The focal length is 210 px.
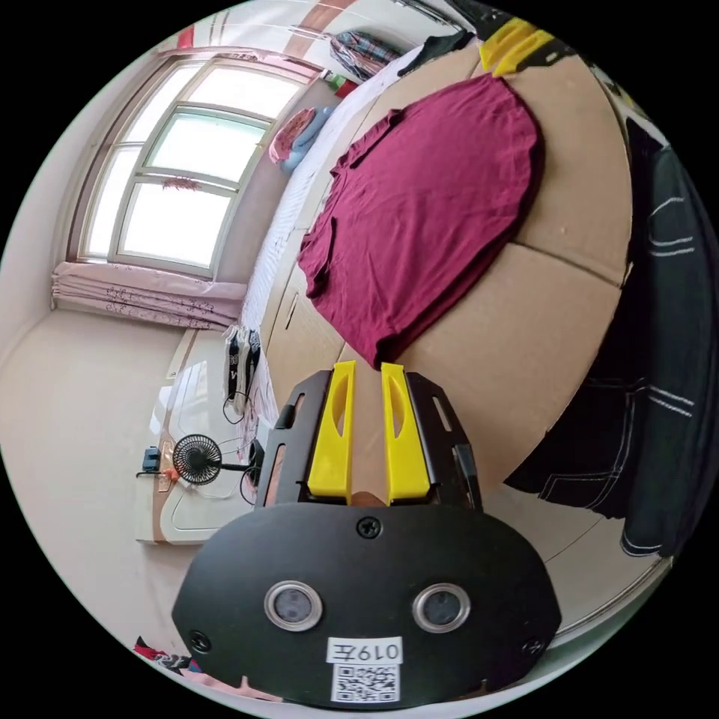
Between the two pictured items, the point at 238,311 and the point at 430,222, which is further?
the point at 238,311

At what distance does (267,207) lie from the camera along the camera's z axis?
7.066 feet

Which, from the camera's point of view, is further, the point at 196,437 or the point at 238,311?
the point at 238,311

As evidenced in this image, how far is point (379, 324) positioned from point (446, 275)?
121mm

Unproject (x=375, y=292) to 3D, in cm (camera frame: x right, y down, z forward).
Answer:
(2.0, -11.4, 32.9)

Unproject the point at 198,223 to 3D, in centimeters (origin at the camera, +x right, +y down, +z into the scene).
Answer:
(-237.7, -201.5, 207.0)

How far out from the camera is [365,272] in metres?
0.364

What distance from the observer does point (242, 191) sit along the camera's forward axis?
6.239 ft

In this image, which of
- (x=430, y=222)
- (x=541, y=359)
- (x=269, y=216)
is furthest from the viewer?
(x=269, y=216)

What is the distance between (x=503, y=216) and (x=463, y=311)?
0.411 feet

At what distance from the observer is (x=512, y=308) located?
6.95 inches

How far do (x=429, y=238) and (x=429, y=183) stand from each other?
117 millimetres

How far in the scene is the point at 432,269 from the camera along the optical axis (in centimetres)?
24.6

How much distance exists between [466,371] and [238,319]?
297.0 cm

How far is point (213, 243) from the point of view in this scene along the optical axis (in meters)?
2.326

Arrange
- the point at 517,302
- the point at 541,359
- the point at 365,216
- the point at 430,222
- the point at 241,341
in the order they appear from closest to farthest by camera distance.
the point at 541,359
the point at 517,302
the point at 430,222
the point at 365,216
the point at 241,341

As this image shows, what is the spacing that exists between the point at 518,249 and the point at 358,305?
263 millimetres

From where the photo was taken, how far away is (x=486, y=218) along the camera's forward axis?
0.618ft

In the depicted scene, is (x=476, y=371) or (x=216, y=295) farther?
(x=216, y=295)

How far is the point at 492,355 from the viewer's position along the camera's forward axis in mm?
192

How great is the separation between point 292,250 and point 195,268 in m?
2.605

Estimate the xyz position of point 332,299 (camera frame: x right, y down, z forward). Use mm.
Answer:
(-69, -142, 453)

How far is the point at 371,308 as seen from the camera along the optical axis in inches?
13.12
